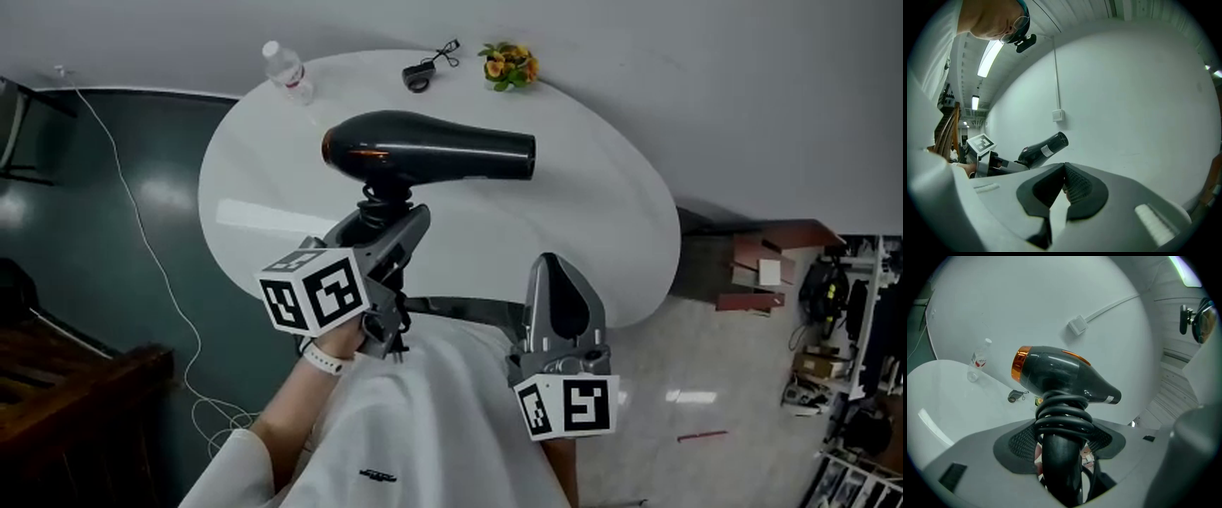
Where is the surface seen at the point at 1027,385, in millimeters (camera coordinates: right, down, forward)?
(-54, 5, 103)

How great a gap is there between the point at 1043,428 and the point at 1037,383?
0.059 m

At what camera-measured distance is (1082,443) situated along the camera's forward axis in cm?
8.0

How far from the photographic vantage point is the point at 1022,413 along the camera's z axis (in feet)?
1.303

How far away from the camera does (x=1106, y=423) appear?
0.251 feet

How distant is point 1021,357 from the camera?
0.096 m

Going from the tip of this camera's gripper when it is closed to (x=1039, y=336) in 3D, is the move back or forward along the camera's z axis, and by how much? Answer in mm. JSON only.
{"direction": "forward", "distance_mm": 252}

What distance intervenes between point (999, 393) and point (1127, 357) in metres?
0.970

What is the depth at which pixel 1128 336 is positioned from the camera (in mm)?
426

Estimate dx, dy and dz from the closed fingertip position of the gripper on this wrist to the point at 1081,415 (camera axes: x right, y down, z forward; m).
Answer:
(0.012, -0.012, -0.027)

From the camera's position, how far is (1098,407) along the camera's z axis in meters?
0.700

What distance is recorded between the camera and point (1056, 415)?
0.081 metres

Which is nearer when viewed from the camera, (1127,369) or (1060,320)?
(1060,320)

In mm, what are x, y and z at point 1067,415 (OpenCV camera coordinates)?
(4, 39, 82)

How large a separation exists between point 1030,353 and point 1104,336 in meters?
0.514

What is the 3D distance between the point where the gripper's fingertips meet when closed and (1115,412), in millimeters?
1054

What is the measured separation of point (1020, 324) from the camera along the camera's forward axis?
12.31 inches

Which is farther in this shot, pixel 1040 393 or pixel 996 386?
pixel 996 386

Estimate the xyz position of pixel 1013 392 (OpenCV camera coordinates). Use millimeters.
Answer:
(-277, 56, 363)

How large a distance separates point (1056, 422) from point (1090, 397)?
0.196 ft

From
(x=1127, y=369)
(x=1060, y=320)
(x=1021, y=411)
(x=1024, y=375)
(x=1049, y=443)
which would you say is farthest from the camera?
(x=1127, y=369)

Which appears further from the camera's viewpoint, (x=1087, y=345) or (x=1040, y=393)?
(x=1087, y=345)

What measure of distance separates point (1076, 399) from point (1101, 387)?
0.048 m

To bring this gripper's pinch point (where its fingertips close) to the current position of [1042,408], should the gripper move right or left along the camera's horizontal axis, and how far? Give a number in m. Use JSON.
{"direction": "left", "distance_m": 0.037}

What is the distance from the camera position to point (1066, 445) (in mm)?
70

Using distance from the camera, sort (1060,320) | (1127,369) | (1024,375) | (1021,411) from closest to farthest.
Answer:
(1024,375), (1060,320), (1021,411), (1127,369)

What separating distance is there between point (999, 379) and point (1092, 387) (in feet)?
1.874
